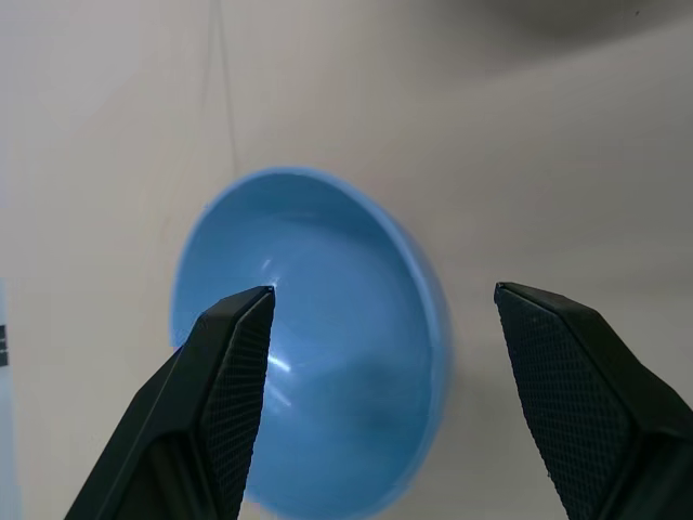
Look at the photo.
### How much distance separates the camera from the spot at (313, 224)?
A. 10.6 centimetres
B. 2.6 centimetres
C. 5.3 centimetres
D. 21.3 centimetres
D.

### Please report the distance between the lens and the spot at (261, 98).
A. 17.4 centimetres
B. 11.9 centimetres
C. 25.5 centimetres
C.

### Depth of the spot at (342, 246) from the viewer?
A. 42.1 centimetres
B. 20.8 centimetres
B.

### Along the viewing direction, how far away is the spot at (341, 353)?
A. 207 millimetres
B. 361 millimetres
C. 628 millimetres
A.

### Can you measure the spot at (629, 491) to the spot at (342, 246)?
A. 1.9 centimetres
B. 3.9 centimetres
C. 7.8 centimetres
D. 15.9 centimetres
D.

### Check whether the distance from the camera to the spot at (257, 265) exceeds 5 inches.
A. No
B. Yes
B.

